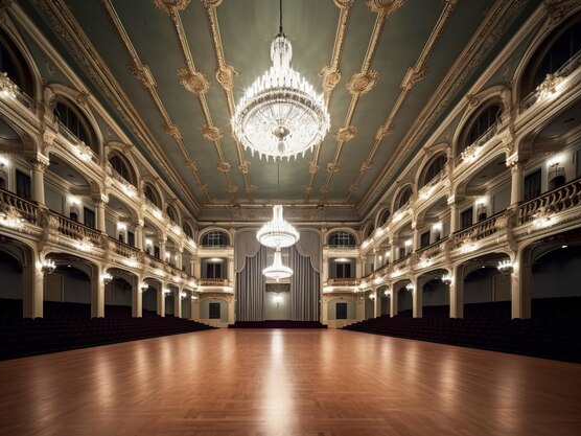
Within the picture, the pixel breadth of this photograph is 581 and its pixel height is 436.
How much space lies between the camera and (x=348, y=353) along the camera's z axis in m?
6.50

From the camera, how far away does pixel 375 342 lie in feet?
31.3

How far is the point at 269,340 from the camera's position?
1001 centimetres

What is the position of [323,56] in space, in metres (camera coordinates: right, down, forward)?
(0.90, -4.47, 9.12)

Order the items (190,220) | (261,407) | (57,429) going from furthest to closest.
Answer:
1. (190,220)
2. (261,407)
3. (57,429)

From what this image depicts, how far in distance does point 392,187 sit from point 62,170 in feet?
47.6

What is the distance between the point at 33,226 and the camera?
7766 mm

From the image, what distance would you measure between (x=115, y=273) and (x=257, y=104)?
36.8ft

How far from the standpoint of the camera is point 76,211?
486 inches

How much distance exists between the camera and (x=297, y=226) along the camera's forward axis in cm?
2340

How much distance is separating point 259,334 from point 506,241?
9.66 metres

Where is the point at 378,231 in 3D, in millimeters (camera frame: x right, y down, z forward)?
(5060, 786, 19064)

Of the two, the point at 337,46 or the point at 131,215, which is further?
the point at 131,215

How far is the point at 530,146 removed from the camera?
8680mm

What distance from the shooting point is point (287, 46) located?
6078 mm

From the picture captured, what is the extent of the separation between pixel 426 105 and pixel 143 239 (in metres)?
13.0

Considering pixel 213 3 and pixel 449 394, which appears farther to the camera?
pixel 213 3

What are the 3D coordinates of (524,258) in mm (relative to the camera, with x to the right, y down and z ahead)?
(5907, 1035, 8543)

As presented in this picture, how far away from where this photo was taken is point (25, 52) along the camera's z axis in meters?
7.49

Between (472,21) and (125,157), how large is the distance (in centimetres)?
1217

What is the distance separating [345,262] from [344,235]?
1.99 metres

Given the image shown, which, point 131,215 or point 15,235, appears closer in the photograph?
point 15,235

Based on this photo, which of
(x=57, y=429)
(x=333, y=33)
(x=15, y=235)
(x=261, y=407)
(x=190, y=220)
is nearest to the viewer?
(x=57, y=429)
